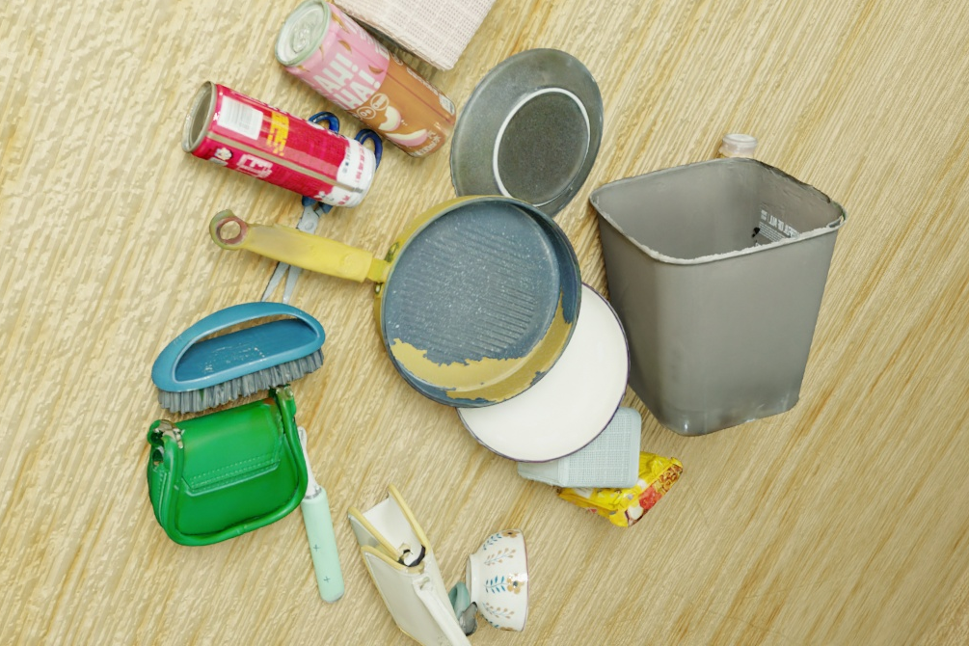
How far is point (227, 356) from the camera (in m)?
0.681
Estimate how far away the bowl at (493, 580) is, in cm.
101.3
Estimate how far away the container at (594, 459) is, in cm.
98.2
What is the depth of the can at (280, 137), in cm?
64.8
